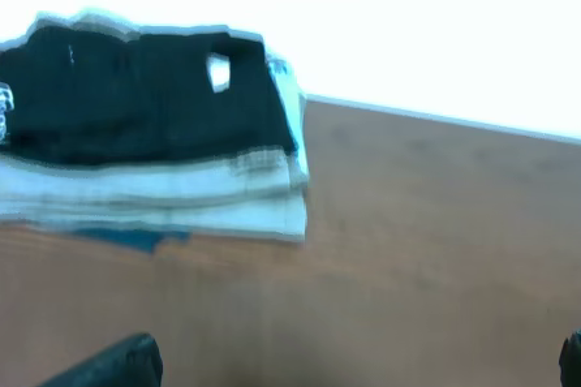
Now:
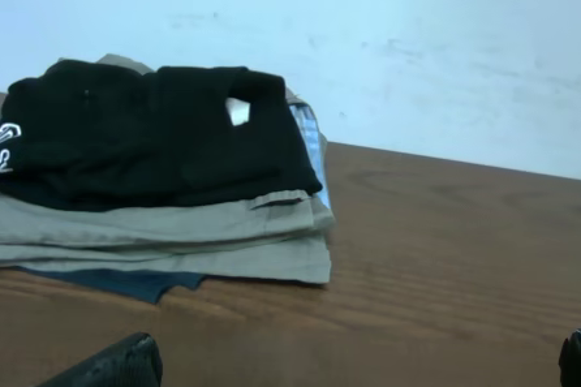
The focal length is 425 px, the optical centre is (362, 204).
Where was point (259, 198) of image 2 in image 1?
[241, 158]
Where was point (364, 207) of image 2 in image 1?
[340, 163]
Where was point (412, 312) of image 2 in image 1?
[379, 260]
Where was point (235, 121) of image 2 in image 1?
[216, 89]
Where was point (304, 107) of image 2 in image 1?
[281, 62]
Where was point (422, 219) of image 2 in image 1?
[395, 175]
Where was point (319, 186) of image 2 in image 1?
[296, 147]
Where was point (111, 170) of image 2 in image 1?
[101, 132]
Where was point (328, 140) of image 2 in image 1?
[306, 98]
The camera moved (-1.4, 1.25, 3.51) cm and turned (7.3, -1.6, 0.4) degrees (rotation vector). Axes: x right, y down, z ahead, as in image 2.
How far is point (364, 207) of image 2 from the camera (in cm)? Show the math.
Match in image 1: (340, 163)
Lens distortion: small
Corrected for the turn = (340, 163) rotated by (-7.3, 1.6, -0.4) degrees = (352, 217)
Parallax in x = 352 - 364 = -12 px
Pixels from centre = 352 - 362 = -10 px
Depth = (focal length * move right - pixels from centre * move ahead) / parallax = (425 * (-1.4) - (-10) * 3.51) / (-12) = (-595 - (-35.1)) / (-12) = -559.9 / (-12) = 46.7 cm
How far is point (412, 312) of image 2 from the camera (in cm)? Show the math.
Match in image 1: (379, 260)
Lens distortion: small
Corrected for the turn = (379, 260) rotated by (-7.3, 1.6, -0.4) degrees = (392, 316)
Parallax in x = 392 - 412 = -20 px
Pixels from centre = 392 - 362 = 30 px
Depth = (focal length * move right - pixels from centre * move ahead) / parallax = (425 * (-1.4) - 30 * 3.51) / (-20) = (-595 - 105.3) / (-20) = -700.3 / (-20) = 35.0 cm
